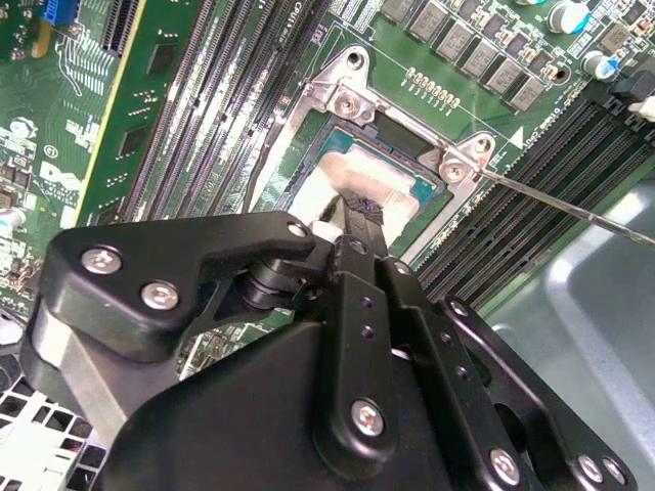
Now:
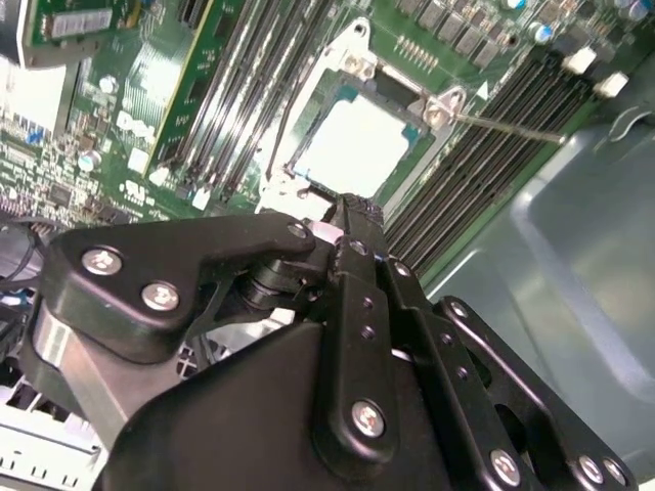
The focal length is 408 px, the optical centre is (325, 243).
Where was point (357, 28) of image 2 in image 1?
[352, 57]
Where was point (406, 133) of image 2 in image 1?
[416, 190]
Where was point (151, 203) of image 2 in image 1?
hidden
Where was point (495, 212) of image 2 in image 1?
[525, 280]
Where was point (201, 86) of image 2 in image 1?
[139, 135]
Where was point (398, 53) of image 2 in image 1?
[407, 90]
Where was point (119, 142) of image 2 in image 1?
[46, 197]
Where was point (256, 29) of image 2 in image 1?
[214, 57]
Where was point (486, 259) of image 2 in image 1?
[514, 342]
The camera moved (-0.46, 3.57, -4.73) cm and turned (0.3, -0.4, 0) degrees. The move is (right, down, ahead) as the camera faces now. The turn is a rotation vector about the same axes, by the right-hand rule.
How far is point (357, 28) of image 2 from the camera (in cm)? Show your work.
Match in image 1: (352, 57)
Lens distortion: small
Without the rotation = (352, 57) rotated by (-0.3, 0.4, 0) degrees = (355, 59)
Disparity in y = 59 - 28 = 31 px
Pixels from centre = 59 - 243 = -184 px
Depth = (focal length * move down - pixels from centre * move ahead) / disparity = (408 * 3.57 - (-184) * (-4.73)) / 31 = (1456.56 - 870.32) / 31 = 586.24 / 31 = 18.9 cm
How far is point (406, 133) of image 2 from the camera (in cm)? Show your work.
Match in image 1: (416, 190)
Lens distortion: small
Without the rotation = (416, 190) rotated by (-0.3, 0.4, 0) degrees = (419, 192)
Disparity in y = 192 - 133 = 59 px
Pixels from centre = 192 - 243 = -51 px
Depth = (focal length * move down - pixels from centre * move ahead) / disparity = (408 * 3.57 - (-51) * (-4.73)) / 59 = (1456.56 - 241.23) / 59 = 1215.33 / 59 = 20.6 cm
